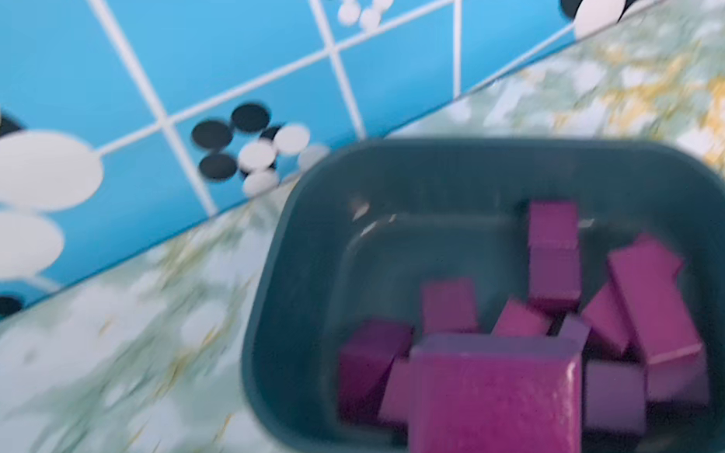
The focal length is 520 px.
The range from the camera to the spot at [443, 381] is 8.6 centimetres.
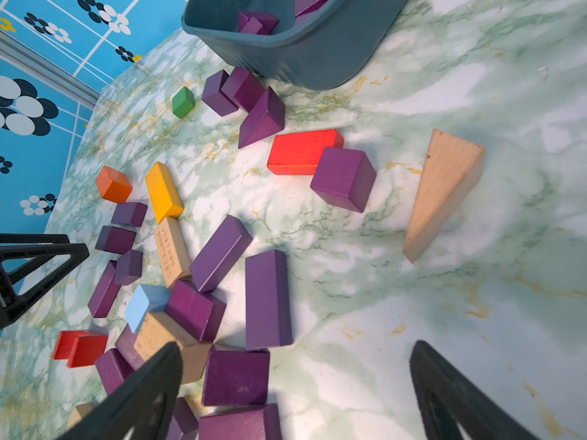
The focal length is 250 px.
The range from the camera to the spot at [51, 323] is 36.2 centimetres.
